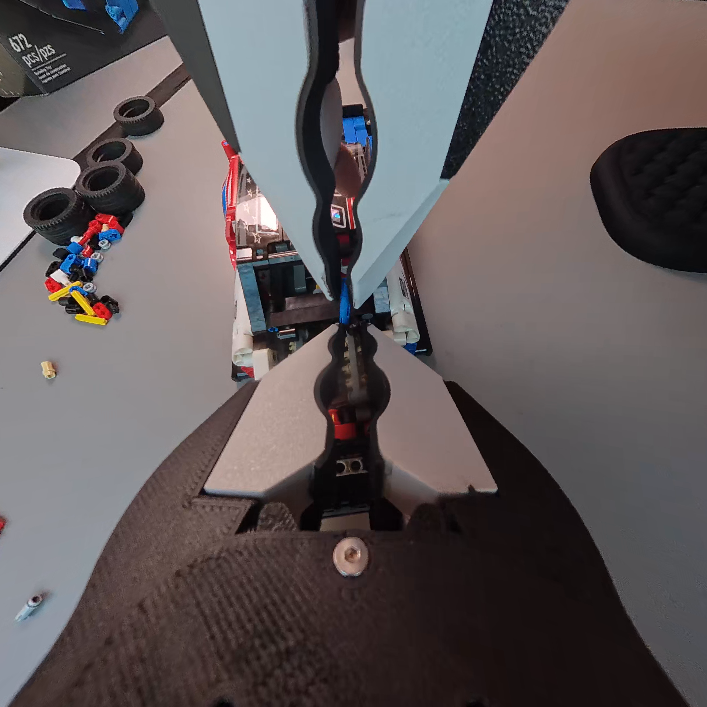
Relative to the camera, the point at column 191, row 231 sits at a depth of 10 in.
The camera is separated from the point at column 479, row 525 by 2 in.
The point at column 636, row 66 and the point at column 102, row 537 are 23 in apart.
The range from the camera to the point at column 636, row 66 is 12 in.
